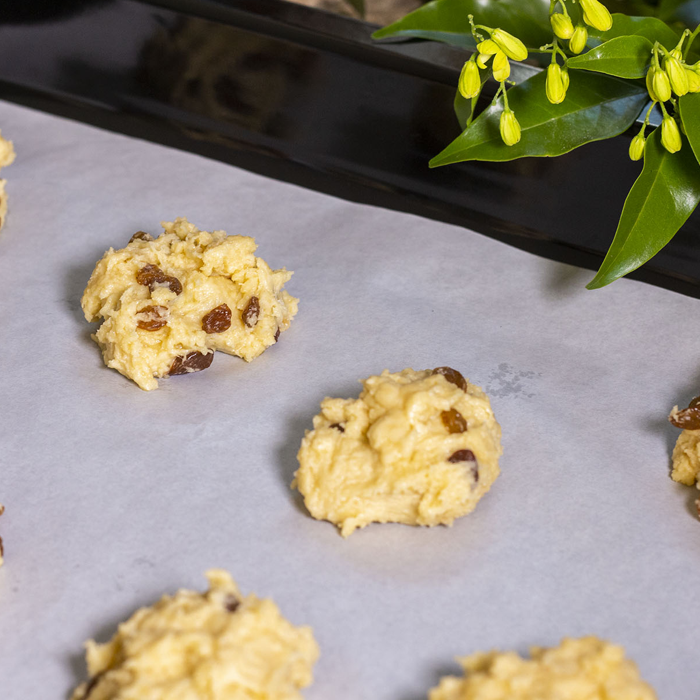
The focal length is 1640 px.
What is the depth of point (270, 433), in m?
0.426
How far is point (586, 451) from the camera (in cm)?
41.8
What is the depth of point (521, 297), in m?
0.460
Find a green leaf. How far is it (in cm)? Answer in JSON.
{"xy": [549, 119], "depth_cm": 43.3}
